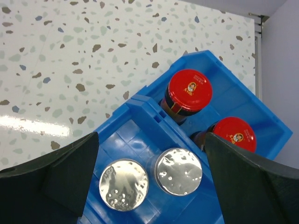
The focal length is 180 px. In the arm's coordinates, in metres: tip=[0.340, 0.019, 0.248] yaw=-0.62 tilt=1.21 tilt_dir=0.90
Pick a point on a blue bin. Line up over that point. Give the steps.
Blue bin: pixel (145, 109)
Going straight down, the gripper lands at: (137, 160)
Error right in the image ≈ 0.004 m
Error up in the image ≈ 0.065 m
Image right, in the arm's axes = (cos(yaw), sin(yaw)) = (cos(-0.62), sin(-0.62)) = (0.814, -0.581)
Image up, in the arm's axes = (-sin(yaw), cos(yaw)) = (0.581, 0.814)
Move = error right · image right + error up · image up = 0.004 · (0.814, -0.581) + 0.065 · (0.581, 0.814) = (0.041, 0.051) m
New position = tip + move = (0.340, 0.019) + (0.041, 0.051) = (0.381, 0.070) m
Distance to move = √(0.041² + 0.051²) = 0.065 m
Lined up already (within 0.02 m)? 0.065 ≥ 0.02, so no
